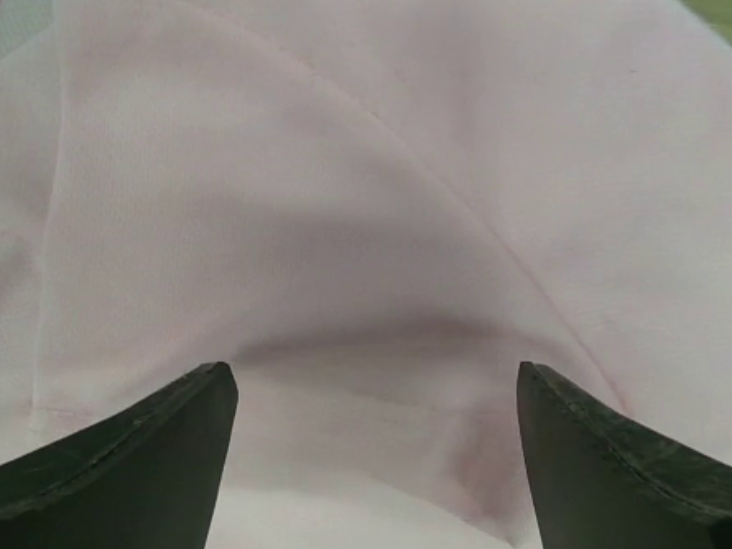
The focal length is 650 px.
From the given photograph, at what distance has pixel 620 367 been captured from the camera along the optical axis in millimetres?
181

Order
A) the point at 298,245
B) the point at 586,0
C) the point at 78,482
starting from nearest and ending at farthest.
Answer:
the point at 78,482
the point at 586,0
the point at 298,245

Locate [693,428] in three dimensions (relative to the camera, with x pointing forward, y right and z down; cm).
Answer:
(18.5, 9.8, 4.6)

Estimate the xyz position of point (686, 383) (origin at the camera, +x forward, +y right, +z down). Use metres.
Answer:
(0.182, 0.094, 0.032)

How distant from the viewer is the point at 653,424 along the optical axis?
0.186 m

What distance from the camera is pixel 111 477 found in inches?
3.52

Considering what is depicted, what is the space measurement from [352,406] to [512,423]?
0.048m

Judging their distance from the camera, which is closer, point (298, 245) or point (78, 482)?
point (78, 482)

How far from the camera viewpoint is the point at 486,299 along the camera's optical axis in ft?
0.583

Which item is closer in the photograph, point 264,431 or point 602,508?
point 602,508

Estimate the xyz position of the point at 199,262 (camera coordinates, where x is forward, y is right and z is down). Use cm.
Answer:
(17.9, -4.5, -0.3)

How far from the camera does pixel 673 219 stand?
16.9cm

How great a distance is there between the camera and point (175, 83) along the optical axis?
0.166 meters

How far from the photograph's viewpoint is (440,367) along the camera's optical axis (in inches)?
7.24

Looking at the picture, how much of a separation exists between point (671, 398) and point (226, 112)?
148 mm

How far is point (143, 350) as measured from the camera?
187mm

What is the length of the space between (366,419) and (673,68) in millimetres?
126

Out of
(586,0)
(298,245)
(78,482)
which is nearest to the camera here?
(78,482)

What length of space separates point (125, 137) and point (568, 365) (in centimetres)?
13.5

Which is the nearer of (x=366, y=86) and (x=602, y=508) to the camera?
(x=602, y=508)

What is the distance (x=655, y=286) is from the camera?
0.174 m

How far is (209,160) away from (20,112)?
4.9cm

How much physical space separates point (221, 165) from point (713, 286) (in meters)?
0.138
